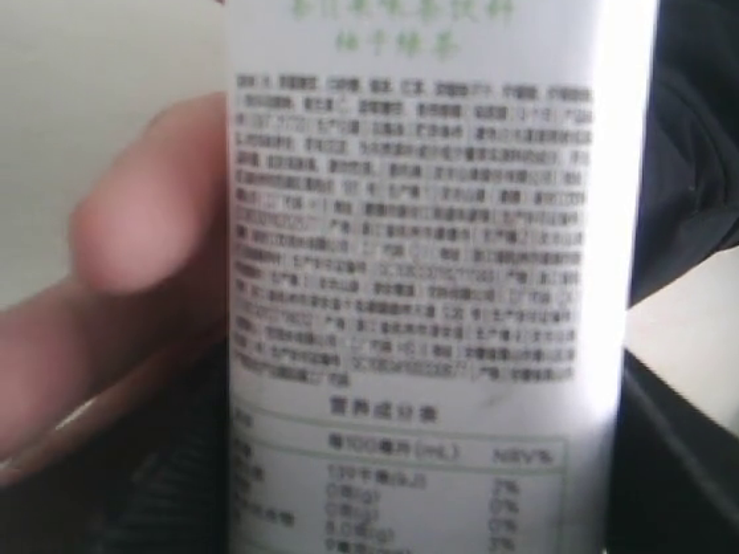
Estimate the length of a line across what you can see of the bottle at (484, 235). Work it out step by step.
True size ≈ 5.4 cm
Edges: (231, 235), (632, 235)
Size in the image = 632 - 231 = 401 px
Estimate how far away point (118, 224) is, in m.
0.08
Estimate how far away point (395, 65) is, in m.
0.08
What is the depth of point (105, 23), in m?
0.22
